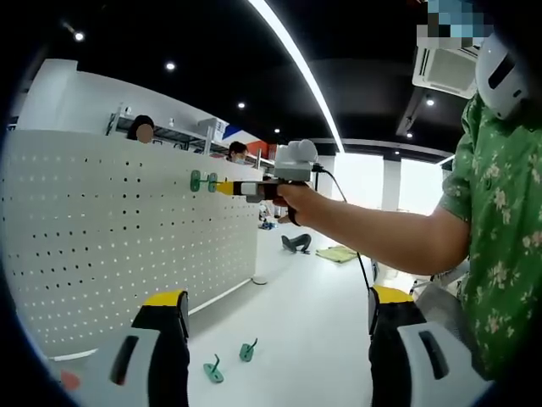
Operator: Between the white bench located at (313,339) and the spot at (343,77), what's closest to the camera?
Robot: The white bench located at (313,339), by the look of it.
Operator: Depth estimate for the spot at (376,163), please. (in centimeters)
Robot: The spot at (376,163) sits about 484 centimeters away.
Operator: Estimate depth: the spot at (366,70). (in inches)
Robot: The camera is 72 inches from the spot at (366,70).
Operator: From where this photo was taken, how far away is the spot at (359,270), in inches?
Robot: I'd estimate 28 inches.
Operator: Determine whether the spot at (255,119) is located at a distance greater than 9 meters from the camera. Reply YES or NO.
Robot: NO
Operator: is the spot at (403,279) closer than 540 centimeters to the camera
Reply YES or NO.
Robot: YES
